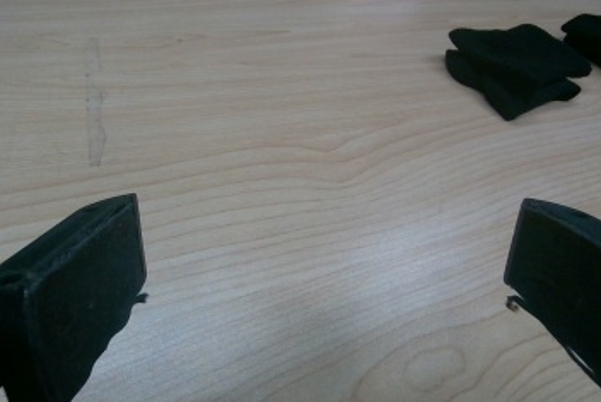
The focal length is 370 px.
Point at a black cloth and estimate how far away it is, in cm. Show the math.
Pixel: (513, 64)
Edge pixels: (460, 29), (561, 100)
Size in pixels = sqrt((561 - 460)**2 + (100 - 29)**2) = 123 px
True size ~ 9.1 cm
Distance = focal length * true size / size in pixels = 370 * 9.1 / 123 = 27.4 cm
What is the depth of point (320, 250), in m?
0.161
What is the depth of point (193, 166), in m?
0.191
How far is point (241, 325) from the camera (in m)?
0.134
